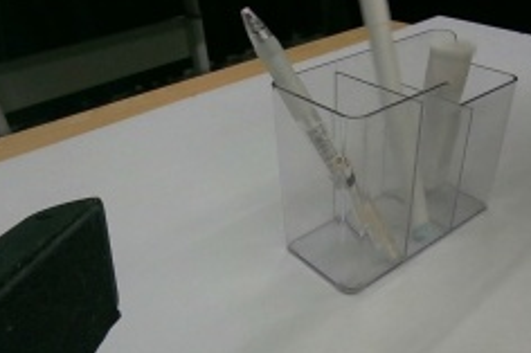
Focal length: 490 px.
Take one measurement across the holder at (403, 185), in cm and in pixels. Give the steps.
Actual size ≈ 13.2 cm
Edge pixels: (283, 197), (505, 123)
Size in pixels = √((505 - 283)² + (197 - 123)²) = 234 px
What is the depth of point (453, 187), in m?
0.272
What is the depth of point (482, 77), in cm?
27.9
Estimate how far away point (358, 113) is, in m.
0.253
